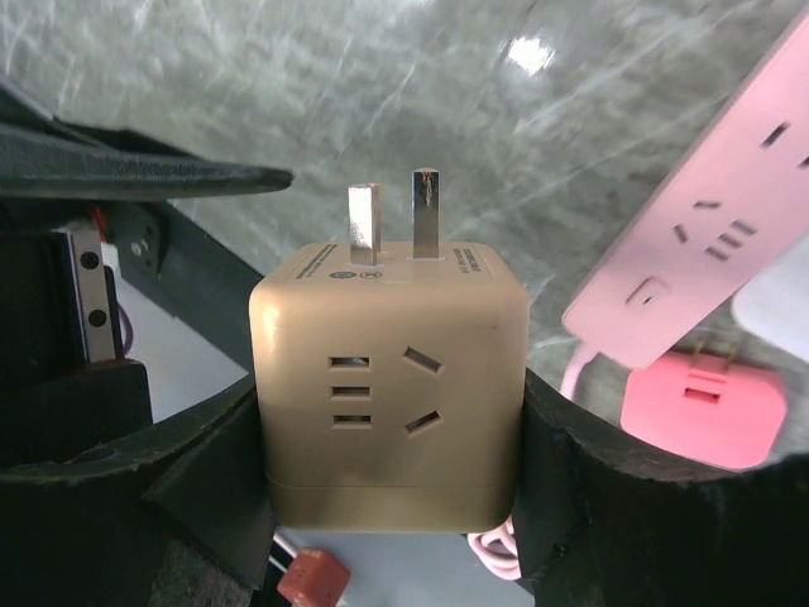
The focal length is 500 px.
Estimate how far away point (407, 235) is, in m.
0.279
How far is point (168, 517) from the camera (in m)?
0.073
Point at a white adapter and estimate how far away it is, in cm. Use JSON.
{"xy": [392, 344], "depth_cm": 9.7}
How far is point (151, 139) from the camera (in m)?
0.162
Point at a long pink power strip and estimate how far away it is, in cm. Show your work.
Position in the image: (728, 211)
Edge pixels: (680, 165), (785, 250)
Apparent span = √((785 - 680)² + (250 - 165)²) = 135 px
True span ≈ 4.6 cm
Distance from the camera = focal length · true span / apparent span = 500 · 4.6 / 135 = 17.0 cm
